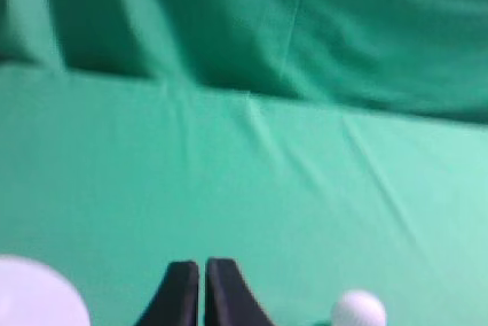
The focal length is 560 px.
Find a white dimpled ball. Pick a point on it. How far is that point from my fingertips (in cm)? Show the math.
Where the fingertips would meet: at (206, 303), depth ≈ 12.0 cm
White dimpled ball: at (357, 316), depth ≈ 40.7 cm
Ahead = object depth - fingertip depth = 40.7 - 12.0 = 28.7 cm
Right of the fingertips ≈ 11.4 cm
Down from the fingertips ≈ 8.4 cm
Distance = √(ahead² + right² + down²) = √(28.7² + 11.4² + 8.4²) = 32.0 cm
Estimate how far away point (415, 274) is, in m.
0.512
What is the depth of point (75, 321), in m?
0.392
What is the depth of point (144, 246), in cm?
47.4
